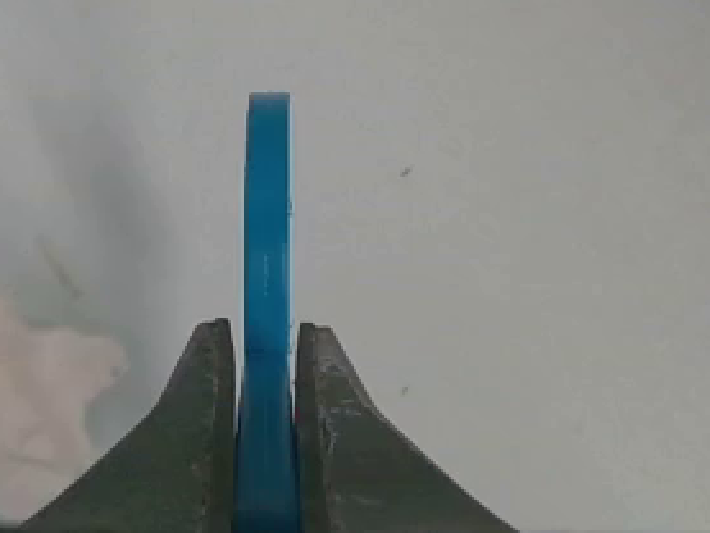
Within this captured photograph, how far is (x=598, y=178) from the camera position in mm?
331

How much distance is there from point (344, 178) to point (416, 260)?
0.118 ft

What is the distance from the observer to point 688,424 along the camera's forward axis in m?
0.327

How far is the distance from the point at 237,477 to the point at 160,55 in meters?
0.266

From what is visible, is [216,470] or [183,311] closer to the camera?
[216,470]

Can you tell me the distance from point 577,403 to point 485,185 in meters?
0.076

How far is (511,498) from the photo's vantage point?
327 mm

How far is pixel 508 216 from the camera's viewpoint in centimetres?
33.2

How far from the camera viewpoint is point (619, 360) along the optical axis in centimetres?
32.9

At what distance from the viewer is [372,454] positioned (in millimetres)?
95

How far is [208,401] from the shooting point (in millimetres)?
109

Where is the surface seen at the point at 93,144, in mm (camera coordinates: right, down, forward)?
(-90, -42, 336)

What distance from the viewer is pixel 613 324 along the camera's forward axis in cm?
32.9

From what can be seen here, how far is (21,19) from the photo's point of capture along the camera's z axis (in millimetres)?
339

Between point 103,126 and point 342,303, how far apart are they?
10.1 cm

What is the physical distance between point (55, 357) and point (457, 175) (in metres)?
0.147

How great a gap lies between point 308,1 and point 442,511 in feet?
0.909

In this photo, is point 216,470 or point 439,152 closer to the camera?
point 216,470

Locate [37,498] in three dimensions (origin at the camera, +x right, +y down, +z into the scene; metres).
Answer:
(-0.106, 0.077, 0.330)

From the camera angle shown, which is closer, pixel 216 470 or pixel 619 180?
pixel 216 470

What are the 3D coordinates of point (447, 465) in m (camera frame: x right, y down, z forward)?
(0.029, 0.063, 0.328)
